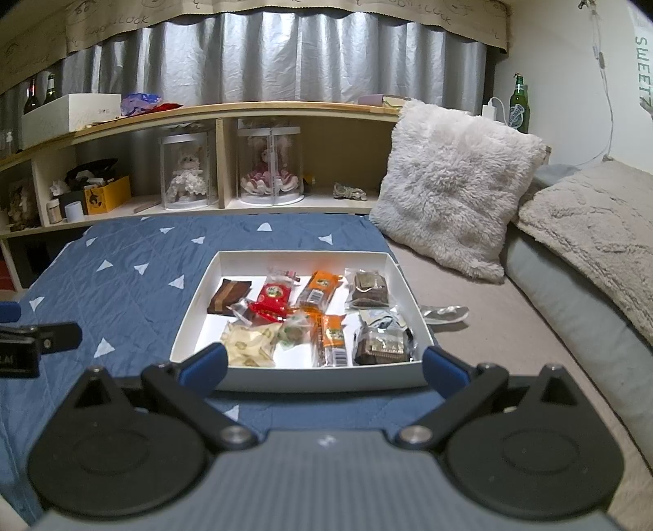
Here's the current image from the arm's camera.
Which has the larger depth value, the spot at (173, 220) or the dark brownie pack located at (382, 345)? My answer is the spot at (173, 220).
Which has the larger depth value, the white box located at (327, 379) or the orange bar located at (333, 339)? My answer is the orange bar.
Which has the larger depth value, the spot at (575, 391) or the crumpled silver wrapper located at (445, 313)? My answer is the crumpled silver wrapper located at (445, 313).
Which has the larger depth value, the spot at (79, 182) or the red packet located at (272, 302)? My answer is the spot at (79, 182).
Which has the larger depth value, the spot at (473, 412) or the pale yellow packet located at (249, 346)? My answer is the pale yellow packet located at (249, 346).
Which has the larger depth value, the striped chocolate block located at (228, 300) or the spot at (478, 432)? My answer is the striped chocolate block located at (228, 300).
